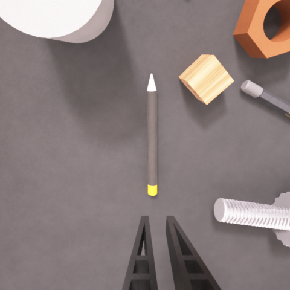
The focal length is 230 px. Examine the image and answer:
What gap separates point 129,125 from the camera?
186mm

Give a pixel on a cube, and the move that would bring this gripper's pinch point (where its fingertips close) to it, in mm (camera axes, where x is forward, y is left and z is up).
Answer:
[206,78], offset (46, -35, 82)

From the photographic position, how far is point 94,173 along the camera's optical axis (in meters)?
0.200

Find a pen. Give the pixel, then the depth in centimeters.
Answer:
[151,136], 18.3 centimeters

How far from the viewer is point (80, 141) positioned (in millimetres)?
187

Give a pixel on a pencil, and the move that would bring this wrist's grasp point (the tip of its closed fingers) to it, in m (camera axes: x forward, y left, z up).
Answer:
(282, 106), offset (0.076, -0.101, 0.067)

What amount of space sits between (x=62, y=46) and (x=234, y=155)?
0.166m

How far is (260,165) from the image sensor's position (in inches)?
8.38

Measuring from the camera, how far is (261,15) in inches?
5.75

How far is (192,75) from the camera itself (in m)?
0.153

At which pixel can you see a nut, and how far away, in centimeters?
(288, 30), 16.0 centimeters

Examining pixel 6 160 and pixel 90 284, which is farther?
pixel 90 284

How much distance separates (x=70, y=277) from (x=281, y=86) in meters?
0.278

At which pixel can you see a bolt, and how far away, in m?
[289,218], 0.198 m

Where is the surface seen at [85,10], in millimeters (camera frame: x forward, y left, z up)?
(93, 25, 56)

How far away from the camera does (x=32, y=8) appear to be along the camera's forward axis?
91 mm

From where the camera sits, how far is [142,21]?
0.158 meters

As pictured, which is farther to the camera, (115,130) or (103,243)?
(103,243)

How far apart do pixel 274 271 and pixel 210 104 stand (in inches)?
8.55

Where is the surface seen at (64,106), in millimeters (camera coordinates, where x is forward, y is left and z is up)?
(175, 64, 31)

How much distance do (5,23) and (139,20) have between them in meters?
0.092
